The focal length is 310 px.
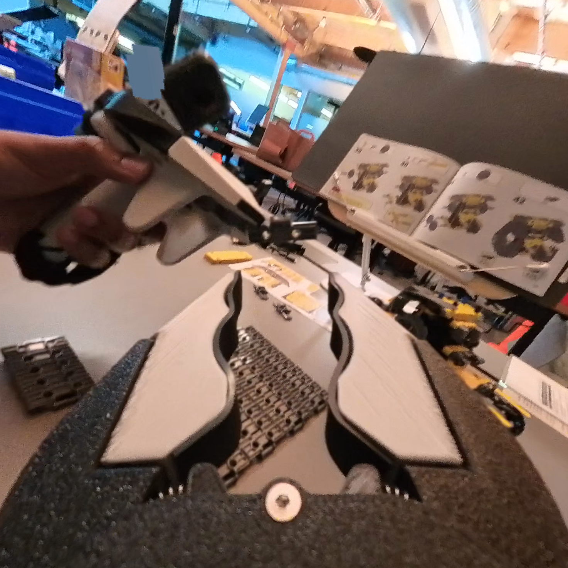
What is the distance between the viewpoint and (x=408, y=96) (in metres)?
0.543

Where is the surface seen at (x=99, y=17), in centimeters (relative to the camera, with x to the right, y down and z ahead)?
(-67.5, -96.3, 122.2)

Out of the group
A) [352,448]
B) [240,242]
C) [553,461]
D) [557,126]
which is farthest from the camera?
[240,242]

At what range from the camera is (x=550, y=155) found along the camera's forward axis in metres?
0.413

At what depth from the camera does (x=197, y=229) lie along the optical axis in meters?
0.203

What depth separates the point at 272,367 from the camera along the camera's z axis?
303mm

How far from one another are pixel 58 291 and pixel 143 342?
0.877 ft

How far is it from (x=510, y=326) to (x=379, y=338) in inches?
168.74

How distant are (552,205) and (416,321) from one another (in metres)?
0.279

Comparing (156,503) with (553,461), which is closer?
(156,503)

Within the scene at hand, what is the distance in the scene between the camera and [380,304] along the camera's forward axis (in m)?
0.588

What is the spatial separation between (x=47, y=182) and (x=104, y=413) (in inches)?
7.31

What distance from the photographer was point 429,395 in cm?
7.3

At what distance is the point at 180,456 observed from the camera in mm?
61

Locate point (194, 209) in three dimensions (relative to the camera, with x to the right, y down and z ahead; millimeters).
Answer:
(-59, -47, 208)

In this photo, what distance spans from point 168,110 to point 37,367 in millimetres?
210

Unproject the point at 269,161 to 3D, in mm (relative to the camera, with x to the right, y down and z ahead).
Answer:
(-112, -908, 2415)

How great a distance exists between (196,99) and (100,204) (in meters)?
0.119

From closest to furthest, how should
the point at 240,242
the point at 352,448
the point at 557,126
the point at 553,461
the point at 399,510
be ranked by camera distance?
the point at 399,510 < the point at 352,448 < the point at 553,461 < the point at 557,126 < the point at 240,242

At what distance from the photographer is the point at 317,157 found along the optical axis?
1.975 feet

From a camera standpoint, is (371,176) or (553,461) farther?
(371,176)

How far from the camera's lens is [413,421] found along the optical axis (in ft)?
0.220

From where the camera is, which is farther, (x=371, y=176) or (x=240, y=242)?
(x=240, y=242)
